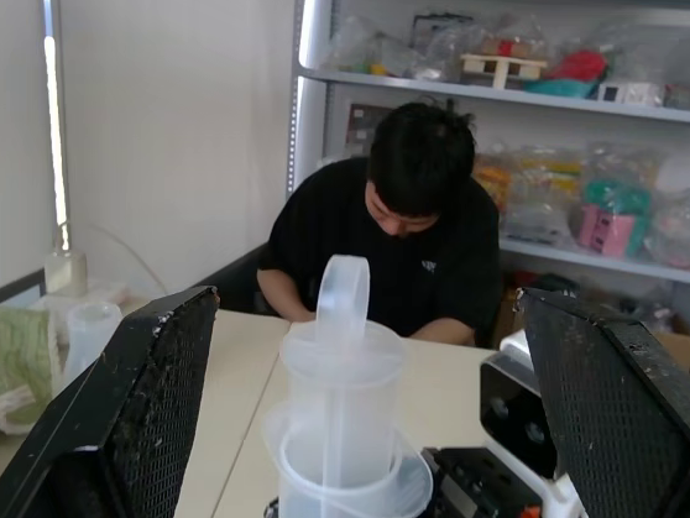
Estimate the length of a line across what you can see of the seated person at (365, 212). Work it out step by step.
Real size ≈ 44.2 cm
Endpoints: (287, 201), (499, 231)
Size in the image = √((499 - 287)² + (231 - 201)²) = 214 px
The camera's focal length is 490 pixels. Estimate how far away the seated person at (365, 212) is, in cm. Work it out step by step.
Depth = focal length · real size / size in the image = 490 · 44.2 / 214 = 101.2 cm
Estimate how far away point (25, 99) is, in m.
0.89
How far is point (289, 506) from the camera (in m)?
0.17
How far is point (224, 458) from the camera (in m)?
0.47
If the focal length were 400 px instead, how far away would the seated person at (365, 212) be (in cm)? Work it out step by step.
Depth = focal length · real size / size in the image = 400 · 44.2 / 214 = 82.6 cm
